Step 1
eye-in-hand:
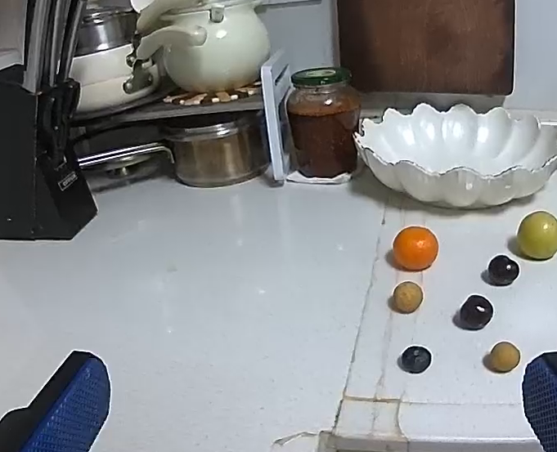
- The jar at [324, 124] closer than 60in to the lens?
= yes
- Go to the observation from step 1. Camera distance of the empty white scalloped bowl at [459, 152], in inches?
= 28.0
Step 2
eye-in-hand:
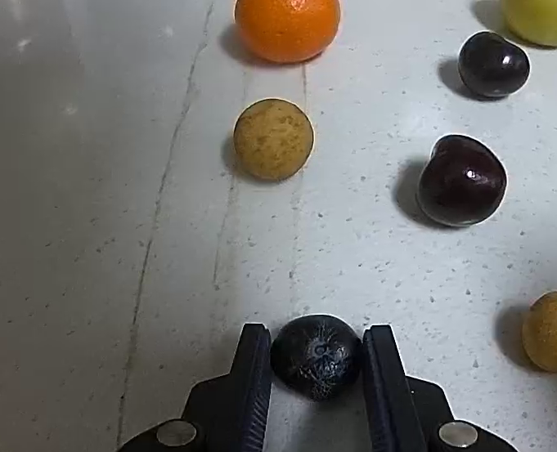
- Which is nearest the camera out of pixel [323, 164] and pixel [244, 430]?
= pixel [244, 430]
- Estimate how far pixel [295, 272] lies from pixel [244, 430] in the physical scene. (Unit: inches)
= 2.8
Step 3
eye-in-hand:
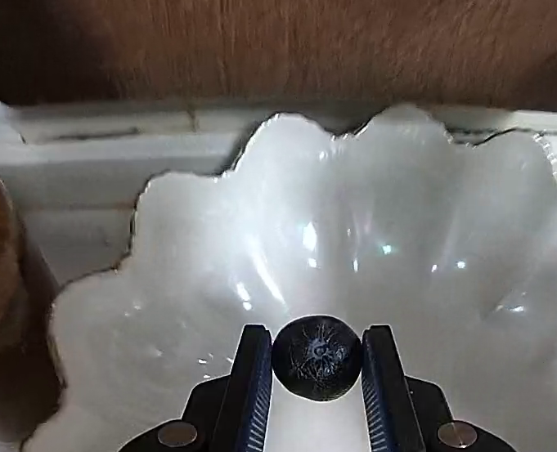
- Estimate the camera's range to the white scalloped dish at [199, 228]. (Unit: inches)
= 8.4
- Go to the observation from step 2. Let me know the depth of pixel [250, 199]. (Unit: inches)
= 6.4
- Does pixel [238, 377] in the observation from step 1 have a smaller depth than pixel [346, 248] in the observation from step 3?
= no
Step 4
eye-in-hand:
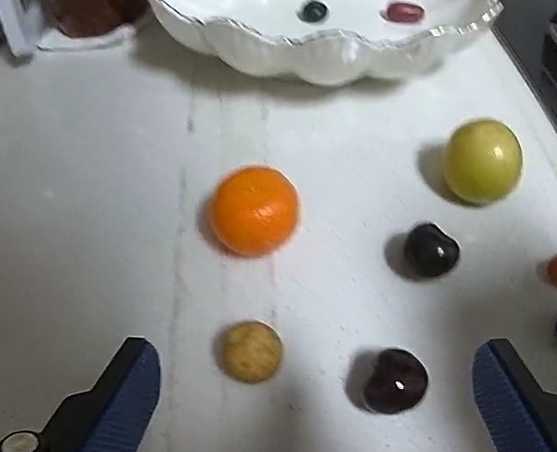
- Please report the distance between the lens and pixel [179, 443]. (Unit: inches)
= 7.9
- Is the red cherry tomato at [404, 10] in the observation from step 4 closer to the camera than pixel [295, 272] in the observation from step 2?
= no
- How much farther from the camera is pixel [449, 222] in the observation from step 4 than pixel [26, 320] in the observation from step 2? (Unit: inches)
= 5.1
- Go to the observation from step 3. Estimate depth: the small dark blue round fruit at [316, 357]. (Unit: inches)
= 4.6
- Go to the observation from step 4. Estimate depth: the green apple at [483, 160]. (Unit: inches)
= 9.8
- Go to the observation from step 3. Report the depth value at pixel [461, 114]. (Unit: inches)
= 9.2
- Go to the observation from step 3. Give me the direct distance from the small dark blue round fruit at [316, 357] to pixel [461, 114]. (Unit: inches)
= 6.6
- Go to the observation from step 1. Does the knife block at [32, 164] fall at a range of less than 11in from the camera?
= no
